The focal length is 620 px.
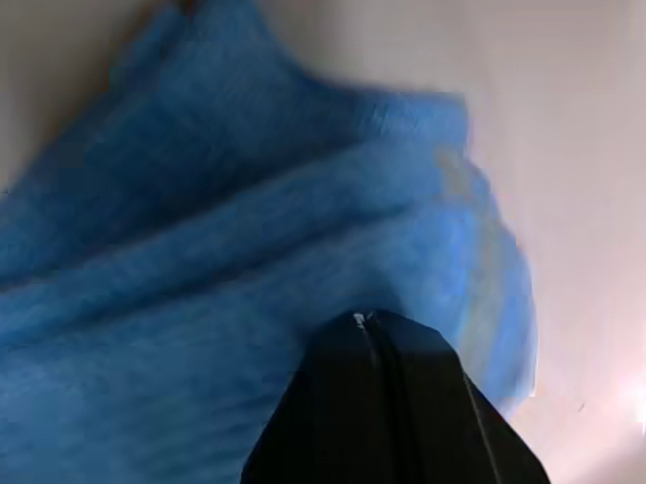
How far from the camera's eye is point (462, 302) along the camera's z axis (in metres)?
0.12

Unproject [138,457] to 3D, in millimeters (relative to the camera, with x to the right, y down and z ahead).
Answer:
(-29, 34, 95)

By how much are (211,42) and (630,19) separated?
11.3 cm

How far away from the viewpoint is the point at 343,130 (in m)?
0.10

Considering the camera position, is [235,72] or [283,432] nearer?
[283,432]

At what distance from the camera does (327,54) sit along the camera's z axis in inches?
4.38

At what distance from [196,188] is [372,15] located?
49mm

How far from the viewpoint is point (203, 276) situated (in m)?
0.09

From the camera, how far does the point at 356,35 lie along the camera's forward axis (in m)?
0.12

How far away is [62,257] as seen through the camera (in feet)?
0.29

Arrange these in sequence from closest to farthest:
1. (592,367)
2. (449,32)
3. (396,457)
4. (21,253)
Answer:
(396,457) < (21,253) < (449,32) < (592,367)

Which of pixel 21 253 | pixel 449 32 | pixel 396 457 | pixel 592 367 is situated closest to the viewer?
pixel 396 457

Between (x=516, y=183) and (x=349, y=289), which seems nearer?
(x=349, y=289)

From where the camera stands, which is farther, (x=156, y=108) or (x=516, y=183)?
(x=516, y=183)

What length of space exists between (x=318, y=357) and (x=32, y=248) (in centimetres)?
4.5

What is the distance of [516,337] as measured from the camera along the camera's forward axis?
5.91 inches

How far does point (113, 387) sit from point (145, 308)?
1.3 centimetres

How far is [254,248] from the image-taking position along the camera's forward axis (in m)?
0.09

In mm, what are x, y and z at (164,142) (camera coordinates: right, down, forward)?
(-24, -15, 93)

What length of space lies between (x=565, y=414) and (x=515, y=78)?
0.325 ft

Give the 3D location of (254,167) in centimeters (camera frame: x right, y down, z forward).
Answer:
(-1.1, -1.1, 9.7)

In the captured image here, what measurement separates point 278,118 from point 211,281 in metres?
0.03

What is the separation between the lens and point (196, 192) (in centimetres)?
9.5
